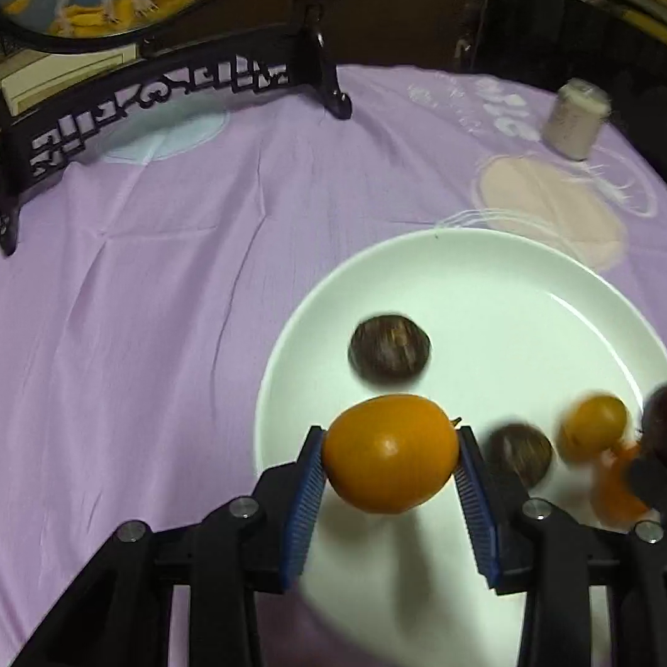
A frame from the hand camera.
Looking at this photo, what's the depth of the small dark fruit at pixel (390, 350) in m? ~0.188 m
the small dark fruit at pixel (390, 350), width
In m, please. ~0.041 m
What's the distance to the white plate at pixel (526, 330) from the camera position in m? ~0.234 m
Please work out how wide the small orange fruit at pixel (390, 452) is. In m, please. ~0.040 m
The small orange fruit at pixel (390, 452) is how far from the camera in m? ~0.098 m
